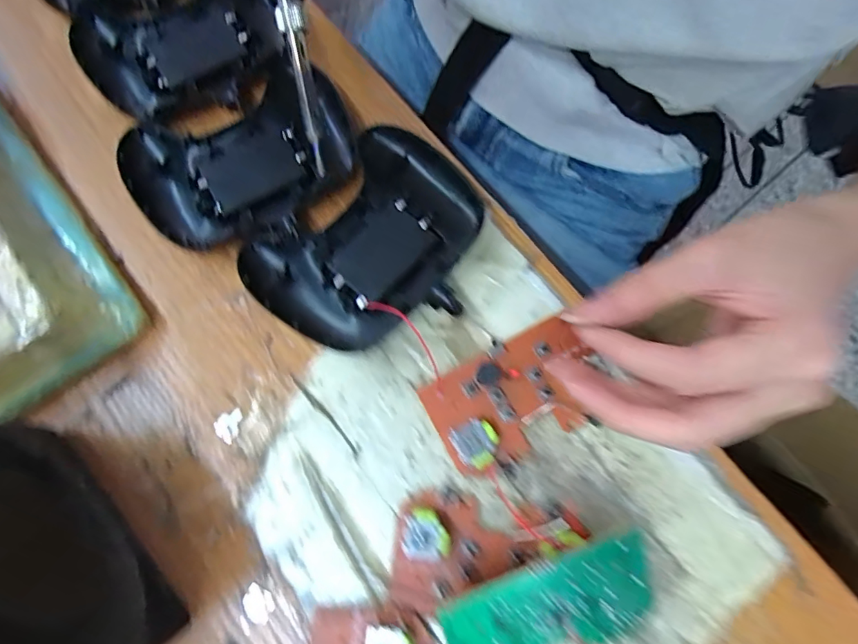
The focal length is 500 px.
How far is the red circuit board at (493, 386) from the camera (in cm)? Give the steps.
Opposite edges: (437, 433), (591, 351)
True size ~ 8.7 cm
Size in the image = sqrt((591 - 437)**2 + (433 - 351)**2) = 174 px
Depth = focal length * true size / size in the image = 500 * 8.7 / 174 = 25.0 cm
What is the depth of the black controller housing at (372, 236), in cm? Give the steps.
Opposite edges: (290, 327), (457, 168)
True size ~ 12.5 cm
Size in the image = sqrt((457 - 290)**2 + (327 - 168)**2) = 231 px
Depth = focal length * true size / size in the image = 500 * 12.5 / 231 = 27.1 cm
